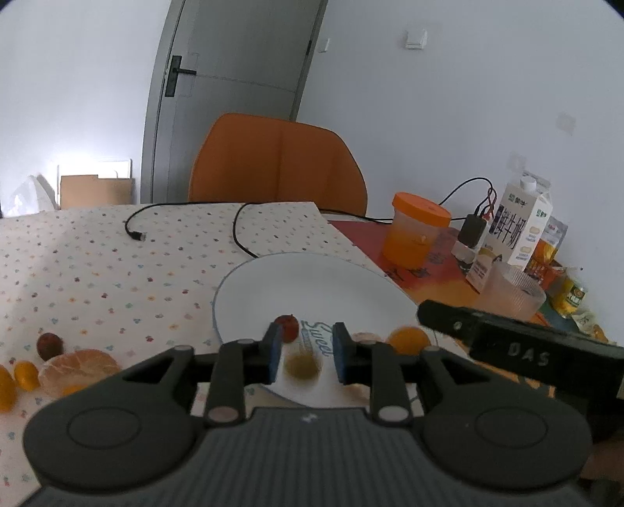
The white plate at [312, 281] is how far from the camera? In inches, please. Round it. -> 13 inches
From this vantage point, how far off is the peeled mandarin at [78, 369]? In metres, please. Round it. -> 0.15 metres
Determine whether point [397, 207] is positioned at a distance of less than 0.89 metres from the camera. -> Yes
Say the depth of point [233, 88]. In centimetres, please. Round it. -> 138 centimetres
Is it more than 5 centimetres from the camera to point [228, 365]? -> Yes
